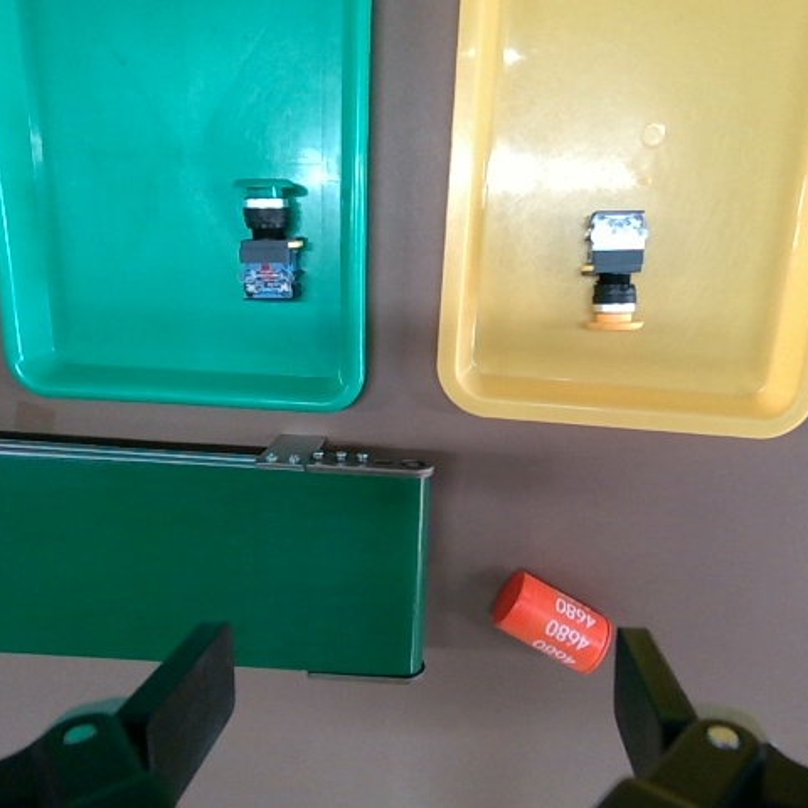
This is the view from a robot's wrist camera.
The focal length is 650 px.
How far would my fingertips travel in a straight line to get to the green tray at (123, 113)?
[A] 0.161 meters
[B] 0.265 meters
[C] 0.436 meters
C
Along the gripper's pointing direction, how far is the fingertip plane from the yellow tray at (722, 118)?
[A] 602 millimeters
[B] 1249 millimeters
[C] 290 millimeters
C
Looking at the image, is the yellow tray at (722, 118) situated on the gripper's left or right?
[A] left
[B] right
B
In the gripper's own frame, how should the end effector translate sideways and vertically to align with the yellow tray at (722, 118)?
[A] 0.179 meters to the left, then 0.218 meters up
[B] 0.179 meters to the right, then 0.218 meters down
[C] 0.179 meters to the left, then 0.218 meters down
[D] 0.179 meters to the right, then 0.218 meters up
D
